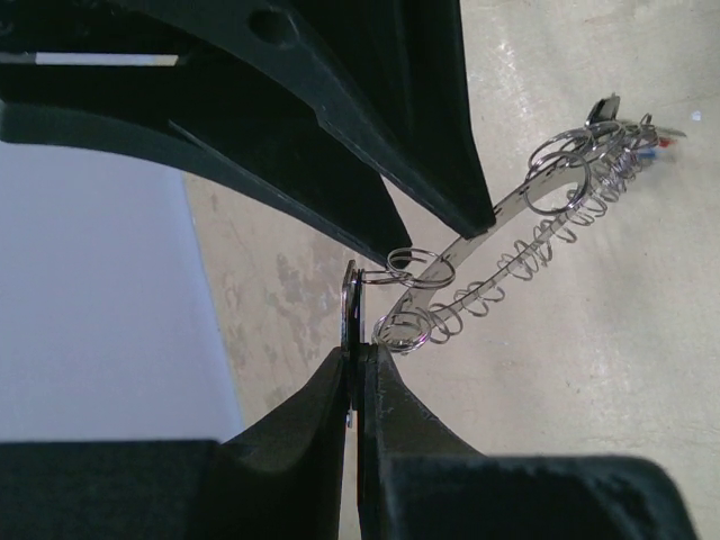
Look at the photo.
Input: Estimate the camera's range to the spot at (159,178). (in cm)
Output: Depth: 72.8 cm.
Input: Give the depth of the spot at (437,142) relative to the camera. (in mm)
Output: About 130 mm from the camera.
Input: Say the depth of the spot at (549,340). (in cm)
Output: Approximately 34.4 cm.
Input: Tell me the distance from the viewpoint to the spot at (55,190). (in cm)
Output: Estimated at 63.2 cm.
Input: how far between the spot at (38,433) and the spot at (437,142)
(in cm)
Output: It comes to 62.3 cm.
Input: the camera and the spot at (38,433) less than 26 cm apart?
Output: No
